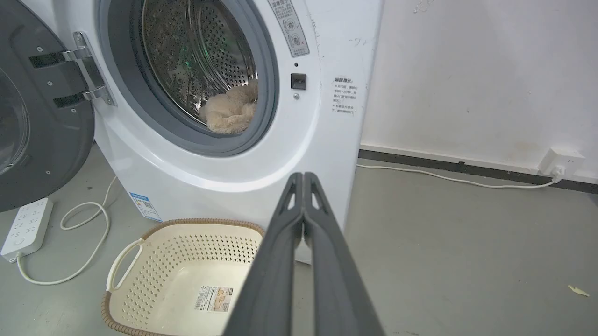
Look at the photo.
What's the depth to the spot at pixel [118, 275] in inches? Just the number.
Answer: 23.1
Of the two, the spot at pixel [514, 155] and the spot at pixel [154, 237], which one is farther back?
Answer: spot at pixel [514, 155]
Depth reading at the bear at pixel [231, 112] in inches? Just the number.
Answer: 21.1
